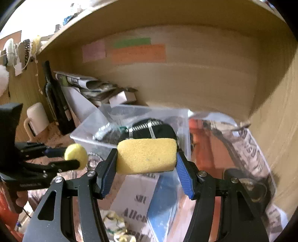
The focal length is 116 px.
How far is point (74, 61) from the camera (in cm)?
44.1
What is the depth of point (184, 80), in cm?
33.5
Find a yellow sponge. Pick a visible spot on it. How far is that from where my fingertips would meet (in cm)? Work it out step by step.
Where the fingertips would meet: at (146, 156), depth ≈ 12.9 cm
Yellow sponge: at (147, 155), depth ≈ 10.4 cm
Ahead = object depth - fingertip depth = 10.4 - 12.9 = -2.5 cm
Right of the fingertips ≈ 0.0 cm
Down from the fingertips ≈ -0.7 cm
Distance = √(ahead² + right² + down²) = √((-2.5)² + 0.0² + (-0.7)²) = 2.6 cm
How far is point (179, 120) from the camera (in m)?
0.31
